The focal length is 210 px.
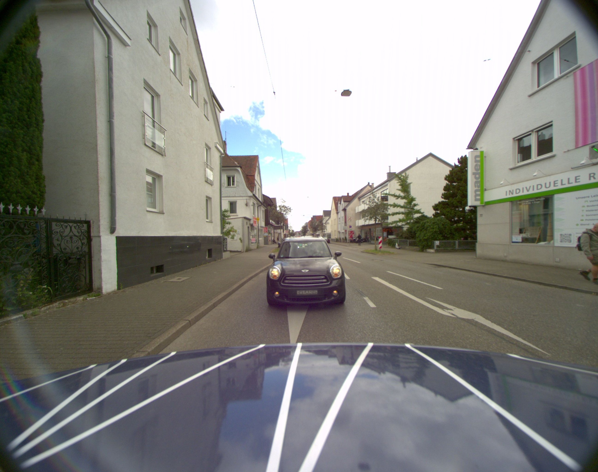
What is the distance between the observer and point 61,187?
16.7 feet

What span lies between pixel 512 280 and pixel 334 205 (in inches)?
1985

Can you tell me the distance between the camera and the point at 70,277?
15.9 feet

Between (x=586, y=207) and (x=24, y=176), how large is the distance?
1633cm

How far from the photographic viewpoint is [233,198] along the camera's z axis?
2291cm

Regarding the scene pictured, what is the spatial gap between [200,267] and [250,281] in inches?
170

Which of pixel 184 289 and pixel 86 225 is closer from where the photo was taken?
pixel 86 225

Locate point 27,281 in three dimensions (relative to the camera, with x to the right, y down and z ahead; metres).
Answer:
(-5.14, 0.80, 3.96)

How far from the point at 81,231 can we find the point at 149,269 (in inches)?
86.3

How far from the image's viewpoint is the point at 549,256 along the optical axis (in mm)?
8927

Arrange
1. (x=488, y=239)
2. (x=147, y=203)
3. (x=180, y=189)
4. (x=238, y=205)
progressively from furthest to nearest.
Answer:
(x=238, y=205) > (x=488, y=239) > (x=180, y=189) > (x=147, y=203)

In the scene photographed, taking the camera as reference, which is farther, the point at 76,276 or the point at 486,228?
the point at 486,228

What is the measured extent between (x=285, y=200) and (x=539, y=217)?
19.1 meters

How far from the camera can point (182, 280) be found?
786 cm

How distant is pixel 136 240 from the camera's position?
6404 millimetres

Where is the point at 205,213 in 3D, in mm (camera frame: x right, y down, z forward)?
(-5117, -1341, 11301)

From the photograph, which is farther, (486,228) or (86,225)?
(486,228)

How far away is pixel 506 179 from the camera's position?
35.3 ft

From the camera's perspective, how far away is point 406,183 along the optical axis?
25.0m

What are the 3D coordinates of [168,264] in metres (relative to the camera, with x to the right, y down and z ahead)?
(-5.01, 1.01, 7.95)

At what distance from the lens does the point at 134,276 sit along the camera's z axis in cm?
633

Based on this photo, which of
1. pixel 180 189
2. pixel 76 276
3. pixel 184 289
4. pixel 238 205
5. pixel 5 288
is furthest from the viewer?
pixel 238 205

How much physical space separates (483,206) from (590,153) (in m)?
4.38
